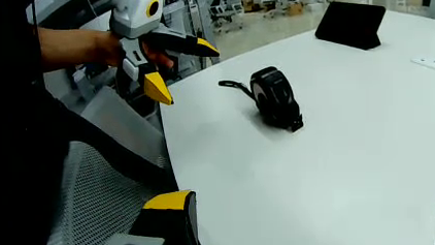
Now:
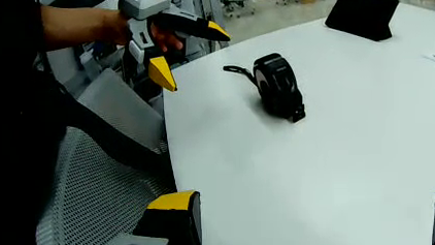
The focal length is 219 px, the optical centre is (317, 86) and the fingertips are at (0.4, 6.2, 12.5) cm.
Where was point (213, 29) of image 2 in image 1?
[203, 46]
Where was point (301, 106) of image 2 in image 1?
[299, 116]
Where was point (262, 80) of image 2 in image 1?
[260, 92]
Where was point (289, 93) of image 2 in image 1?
[286, 104]
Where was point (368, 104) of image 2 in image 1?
[363, 111]
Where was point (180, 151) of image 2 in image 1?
[181, 164]
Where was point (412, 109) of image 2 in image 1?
[406, 112]
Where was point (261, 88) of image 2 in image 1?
[259, 100]
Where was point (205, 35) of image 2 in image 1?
[195, 52]
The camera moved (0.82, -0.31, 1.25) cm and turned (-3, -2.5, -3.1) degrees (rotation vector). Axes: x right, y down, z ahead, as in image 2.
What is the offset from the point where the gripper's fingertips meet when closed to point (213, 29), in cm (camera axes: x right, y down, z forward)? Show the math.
Match in image 1: (203, 46)
Lens distortion: too large to triangulate
Depth ≈ 28.0 cm
Right of the camera ≈ -14.9 cm
Down from the camera ≈ -8.2 cm
Offset = (right, down, depth) - fingertips = (-14.9, -8.2, 28.0) - (0.4, 6.2, 12.5) = (-15.3, -14.4, 15.5) cm
If I closed now, would that point be between the fingertips? no
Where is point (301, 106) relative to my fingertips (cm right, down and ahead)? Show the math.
Match in image 1: (299, 116)
Lens distortion: small
Corrected for the turn = (299, 116) rotated by (3, 2.5, 3.1) degrees = (307, 104)
Disparity in x = 307 - 301 = 6 px, too small to triangulate
Depth ≈ 33.7 cm
Right of the camera ≈ -2.6 cm
Down from the camera ≈ 3.0 cm
Offset = (right, down, depth) - fingertips = (-2.6, 3.0, 33.7) - (0.4, 6.2, 12.5) = (-3.0, -3.2, 21.2) cm
If I closed now, would that point be between the fingertips? no
